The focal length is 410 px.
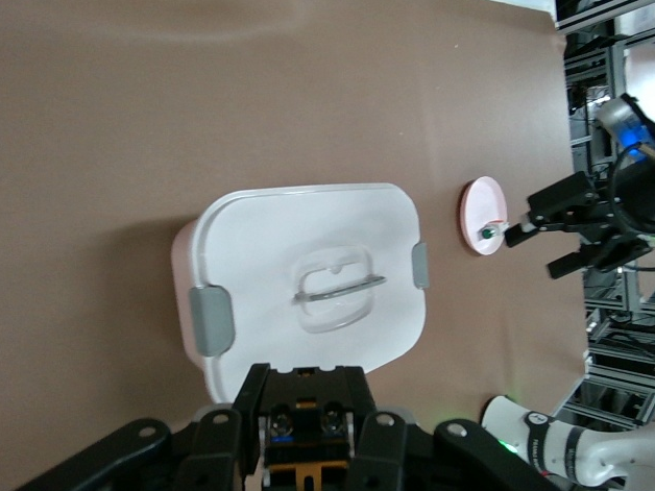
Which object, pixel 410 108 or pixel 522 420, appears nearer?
pixel 410 108

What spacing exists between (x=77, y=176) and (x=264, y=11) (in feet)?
1.148

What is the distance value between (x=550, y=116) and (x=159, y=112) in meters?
1.143

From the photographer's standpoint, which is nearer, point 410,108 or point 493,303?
point 410,108

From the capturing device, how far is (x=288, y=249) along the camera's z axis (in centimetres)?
43.2

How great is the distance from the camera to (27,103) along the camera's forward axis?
1.356 feet

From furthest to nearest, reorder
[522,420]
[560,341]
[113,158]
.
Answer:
1. [560,341]
2. [522,420]
3. [113,158]

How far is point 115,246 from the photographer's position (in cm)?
46.4

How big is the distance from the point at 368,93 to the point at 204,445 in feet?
2.300

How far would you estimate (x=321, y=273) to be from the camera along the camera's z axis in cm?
46.1

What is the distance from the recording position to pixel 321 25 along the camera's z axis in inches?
25.55

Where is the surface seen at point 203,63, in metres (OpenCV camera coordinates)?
(-0.161, -0.238, 0.527)

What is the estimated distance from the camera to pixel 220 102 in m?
0.543

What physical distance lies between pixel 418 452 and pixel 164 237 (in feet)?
1.492

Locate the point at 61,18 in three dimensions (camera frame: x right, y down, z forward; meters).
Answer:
(-0.282, -0.241, 0.431)

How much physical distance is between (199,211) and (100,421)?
0.886 ft

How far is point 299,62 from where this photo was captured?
0.623 m

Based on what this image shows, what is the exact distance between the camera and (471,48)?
3.036ft

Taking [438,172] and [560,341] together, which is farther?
[560,341]

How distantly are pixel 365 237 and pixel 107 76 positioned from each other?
13.76 inches

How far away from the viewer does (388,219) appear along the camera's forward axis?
528 millimetres

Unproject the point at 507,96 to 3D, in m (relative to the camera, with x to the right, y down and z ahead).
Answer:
(0.463, -0.384, 1.030)

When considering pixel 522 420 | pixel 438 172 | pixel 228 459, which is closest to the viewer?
pixel 228 459
